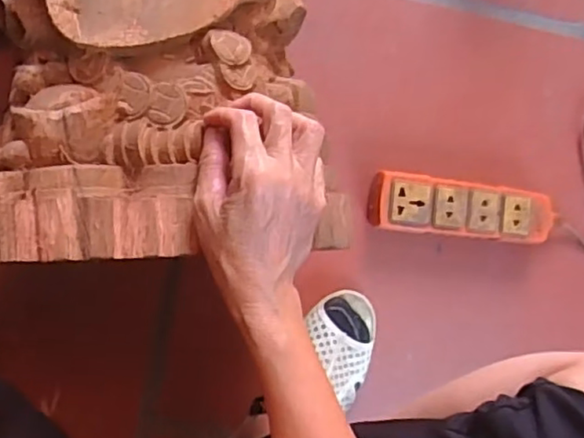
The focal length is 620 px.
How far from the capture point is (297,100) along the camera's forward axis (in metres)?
0.496

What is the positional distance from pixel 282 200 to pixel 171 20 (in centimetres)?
16.2

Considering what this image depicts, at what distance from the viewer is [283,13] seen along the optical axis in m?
0.494

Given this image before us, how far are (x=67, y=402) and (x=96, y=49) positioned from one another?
0.374 metres

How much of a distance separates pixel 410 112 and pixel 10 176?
1.511 feet

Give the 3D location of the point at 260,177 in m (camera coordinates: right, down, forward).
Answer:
(-0.021, -0.027, 0.389)

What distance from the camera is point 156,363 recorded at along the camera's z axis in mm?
645

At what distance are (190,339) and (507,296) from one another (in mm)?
371

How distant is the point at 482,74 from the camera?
2.449ft

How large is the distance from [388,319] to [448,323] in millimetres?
77

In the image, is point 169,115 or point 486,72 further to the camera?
point 486,72

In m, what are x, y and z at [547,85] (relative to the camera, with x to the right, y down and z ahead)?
(0.299, -0.162, 0.762)

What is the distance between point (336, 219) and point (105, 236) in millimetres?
165

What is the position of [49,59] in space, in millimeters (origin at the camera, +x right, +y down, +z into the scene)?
(-185, -122, 445)

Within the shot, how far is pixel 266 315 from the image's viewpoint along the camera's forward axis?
40.3cm

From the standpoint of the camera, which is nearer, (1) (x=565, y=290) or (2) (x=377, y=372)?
(2) (x=377, y=372)

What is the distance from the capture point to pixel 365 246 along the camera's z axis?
0.686m

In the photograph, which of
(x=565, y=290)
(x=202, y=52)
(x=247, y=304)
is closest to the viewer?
(x=247, y=304)

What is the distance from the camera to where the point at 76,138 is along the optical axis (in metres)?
0.425

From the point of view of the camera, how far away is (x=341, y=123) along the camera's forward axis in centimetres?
71.3

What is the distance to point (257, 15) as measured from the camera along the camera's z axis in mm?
475

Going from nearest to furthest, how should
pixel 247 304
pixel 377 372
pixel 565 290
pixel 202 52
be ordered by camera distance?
1. pixel 247 304
2. pixel 202 52
3. pixel 377 372
4. pixel 565 290

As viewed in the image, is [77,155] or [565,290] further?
[565,290]
